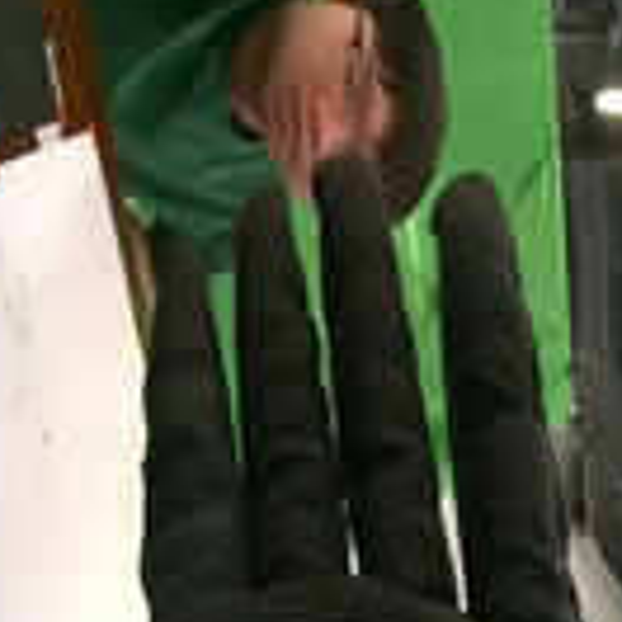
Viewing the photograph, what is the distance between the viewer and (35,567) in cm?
25.6

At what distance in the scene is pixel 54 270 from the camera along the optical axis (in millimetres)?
335

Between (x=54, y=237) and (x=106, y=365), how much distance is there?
7.6 cm

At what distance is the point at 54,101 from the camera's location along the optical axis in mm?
376

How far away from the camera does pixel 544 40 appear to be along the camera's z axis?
1171 mm

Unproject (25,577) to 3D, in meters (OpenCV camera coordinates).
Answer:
(-0.129, 0.068, 0.248)

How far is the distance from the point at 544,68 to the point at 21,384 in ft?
3.852

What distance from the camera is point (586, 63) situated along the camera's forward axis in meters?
1.736

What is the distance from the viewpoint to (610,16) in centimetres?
162.4

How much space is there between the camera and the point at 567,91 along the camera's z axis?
72.00 inches

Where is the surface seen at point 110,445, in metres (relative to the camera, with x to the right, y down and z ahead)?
(-0.141, 0.054, 0.386)

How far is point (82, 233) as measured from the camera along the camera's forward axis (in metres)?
0.394

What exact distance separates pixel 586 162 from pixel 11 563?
1931mm

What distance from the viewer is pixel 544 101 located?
1.186 metres

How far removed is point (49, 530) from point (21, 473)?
0.087ft

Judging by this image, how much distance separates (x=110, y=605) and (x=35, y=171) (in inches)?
6.12

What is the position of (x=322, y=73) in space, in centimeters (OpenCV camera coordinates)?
(1.3, -13.6, 54.9)
